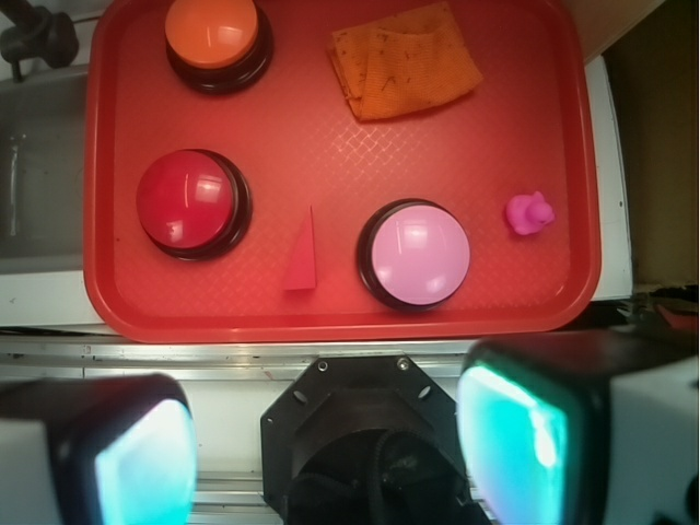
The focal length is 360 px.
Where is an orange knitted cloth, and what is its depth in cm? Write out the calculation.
Position in the image: (401, 60)
Edge pixels: (340, 82), (465, 46)
Size in pixels = sqrt((465 - 340)**2 + (82 - 46)**2) = 130 px
Physical size ~ 10.3 cm
Depth = focal length * physical size / size in pixels = 360 * 10.3 / 130 = 28.5 cm
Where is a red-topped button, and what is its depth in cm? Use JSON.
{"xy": [194, 202], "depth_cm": 25.0}
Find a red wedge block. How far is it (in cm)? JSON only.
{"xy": [302, 259], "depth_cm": 26.7}
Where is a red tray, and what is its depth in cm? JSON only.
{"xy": [548, 295], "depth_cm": 28.0}
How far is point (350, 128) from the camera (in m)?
0.283
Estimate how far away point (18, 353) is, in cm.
28.7
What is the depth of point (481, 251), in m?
0.281
